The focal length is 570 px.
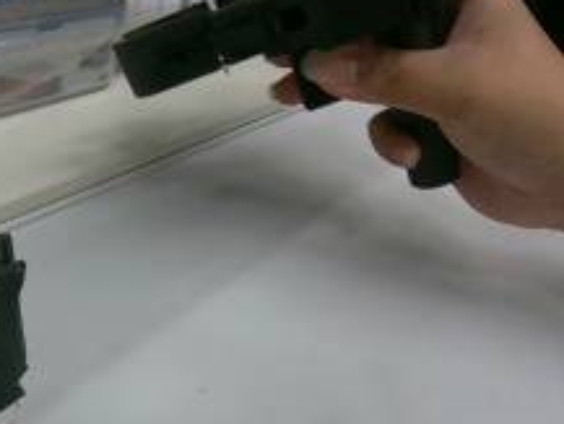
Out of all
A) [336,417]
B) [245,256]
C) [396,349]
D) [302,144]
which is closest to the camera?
[336,417]

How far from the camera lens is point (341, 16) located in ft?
0.637

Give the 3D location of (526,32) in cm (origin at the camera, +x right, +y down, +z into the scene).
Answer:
(8.8, -6.5, 21.4)

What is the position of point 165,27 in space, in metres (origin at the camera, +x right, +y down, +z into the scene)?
(-0.045, -0.070, 0.217)

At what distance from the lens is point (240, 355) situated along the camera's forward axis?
0.705 feet

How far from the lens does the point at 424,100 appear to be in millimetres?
214

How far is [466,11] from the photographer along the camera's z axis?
0.715ft

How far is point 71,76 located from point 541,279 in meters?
0.277

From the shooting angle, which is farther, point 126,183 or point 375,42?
point 126,183

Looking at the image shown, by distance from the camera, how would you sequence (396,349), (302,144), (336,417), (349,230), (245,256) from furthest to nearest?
1. (302,144)
2. (349,230)
3. (245,256)
4. (396,349)
5. (336,417)

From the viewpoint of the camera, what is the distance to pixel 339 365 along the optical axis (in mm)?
223

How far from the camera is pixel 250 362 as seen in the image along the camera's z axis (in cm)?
21.3

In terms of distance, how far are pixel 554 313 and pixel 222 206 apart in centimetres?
17.3

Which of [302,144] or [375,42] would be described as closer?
[375,42]

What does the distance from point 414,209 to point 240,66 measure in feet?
0.552

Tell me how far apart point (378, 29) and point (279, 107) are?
0.194 m

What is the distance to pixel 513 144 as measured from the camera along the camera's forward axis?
219 mm

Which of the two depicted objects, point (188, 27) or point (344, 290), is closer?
point (188, 27)

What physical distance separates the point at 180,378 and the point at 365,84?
0.128m

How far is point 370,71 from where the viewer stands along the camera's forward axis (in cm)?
21.3

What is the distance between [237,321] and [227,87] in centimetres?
20.0

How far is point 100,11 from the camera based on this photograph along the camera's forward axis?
11.77 inches

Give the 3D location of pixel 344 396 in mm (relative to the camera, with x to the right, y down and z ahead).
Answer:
(23, 69, 211)
